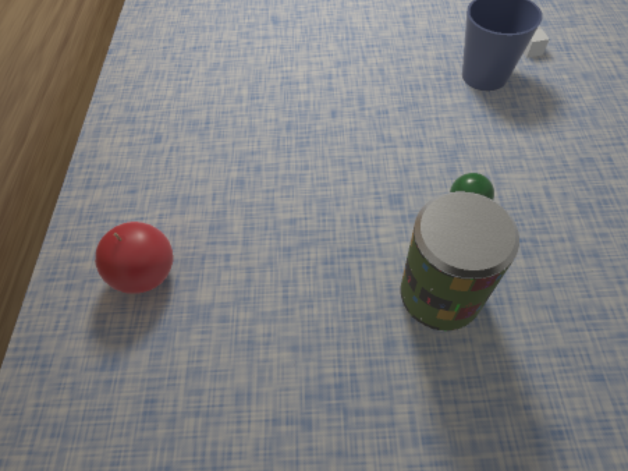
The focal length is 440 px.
Give the depth of the cup located at [496, 49] relative to the camera. -> 0.488 m
What depth would a depth sensor at the camera report for the can located at [457, 258]? -> 0.299 m
Tell me how far into the scene the spot at pixel [408, 305] sits, measured from the camera. -> 0.383 m
Depth estimate for the spot at pixel [383, 287], please. -> 0.412 m
